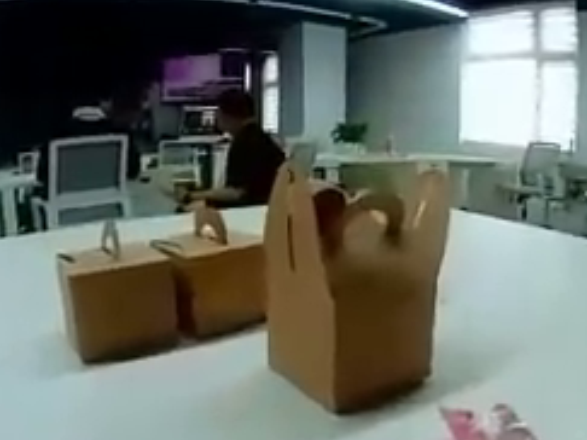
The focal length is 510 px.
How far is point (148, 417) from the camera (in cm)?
34.7
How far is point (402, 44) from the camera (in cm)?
583.4
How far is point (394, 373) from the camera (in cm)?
37.4
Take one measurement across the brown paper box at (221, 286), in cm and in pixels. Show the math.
Physical span ≈ 12.6 cm
Edge pixels: (197, 212), (236, 329)
Apparent span = √((236 - 197)² + (329 - 212)²) = 123 px
